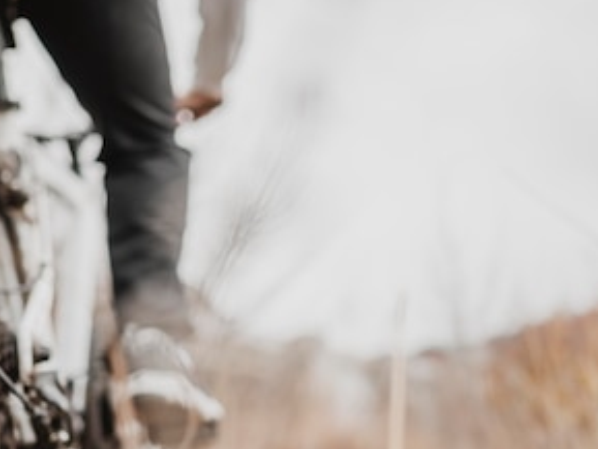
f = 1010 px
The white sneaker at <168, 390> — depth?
108.1 cm
